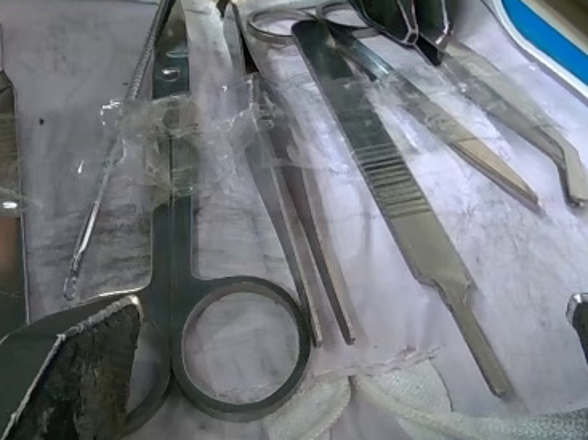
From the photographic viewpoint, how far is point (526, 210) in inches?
4.94

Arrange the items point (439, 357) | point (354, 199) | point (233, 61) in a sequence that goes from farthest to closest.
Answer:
point (233, 61) → point (354, 199) → point (439, 357)

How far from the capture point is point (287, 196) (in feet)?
0.419

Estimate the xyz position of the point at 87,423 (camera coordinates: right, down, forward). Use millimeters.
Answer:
(-26, 25, 76)

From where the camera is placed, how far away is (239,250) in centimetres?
11.9

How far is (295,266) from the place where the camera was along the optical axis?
11.5 centimetres

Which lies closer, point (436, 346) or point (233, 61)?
point (436, 346)

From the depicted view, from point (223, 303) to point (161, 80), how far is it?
0.238 feet

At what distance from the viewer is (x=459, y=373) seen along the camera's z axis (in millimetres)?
99

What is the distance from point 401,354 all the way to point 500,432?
20mm

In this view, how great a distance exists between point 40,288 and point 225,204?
3.8 centimetres

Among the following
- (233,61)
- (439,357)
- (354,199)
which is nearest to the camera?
(439,357)

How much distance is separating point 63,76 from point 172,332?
0.088m

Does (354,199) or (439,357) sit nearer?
(439,357)

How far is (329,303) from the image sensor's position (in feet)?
0.357

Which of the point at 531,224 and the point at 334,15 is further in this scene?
the point at 334,15

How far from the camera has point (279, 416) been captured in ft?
0.309

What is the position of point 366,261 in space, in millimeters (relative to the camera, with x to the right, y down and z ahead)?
(13, 8, 116)

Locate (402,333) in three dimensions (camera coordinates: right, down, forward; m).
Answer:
(0.018, 0.019, 0.104)

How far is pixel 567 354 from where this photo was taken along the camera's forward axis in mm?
101

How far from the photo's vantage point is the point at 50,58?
0.549ft

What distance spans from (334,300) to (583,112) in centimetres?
8.3

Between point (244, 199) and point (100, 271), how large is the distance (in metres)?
0.032
